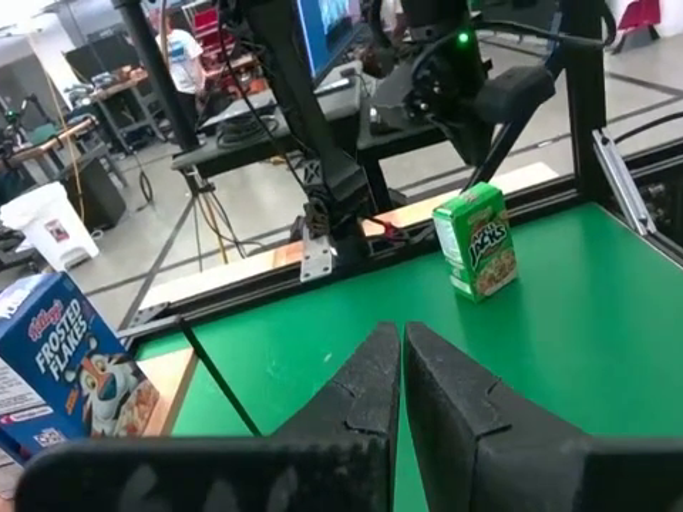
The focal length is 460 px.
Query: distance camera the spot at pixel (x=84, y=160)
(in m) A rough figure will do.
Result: 4.07 metres
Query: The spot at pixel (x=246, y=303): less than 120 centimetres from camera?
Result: Yes
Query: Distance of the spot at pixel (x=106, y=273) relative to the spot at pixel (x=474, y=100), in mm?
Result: 3364 millimetres
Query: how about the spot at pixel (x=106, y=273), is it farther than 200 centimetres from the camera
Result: Yes
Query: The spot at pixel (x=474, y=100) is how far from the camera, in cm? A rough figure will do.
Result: 42 centimetres
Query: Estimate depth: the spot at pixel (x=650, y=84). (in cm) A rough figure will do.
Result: 315 centimetres
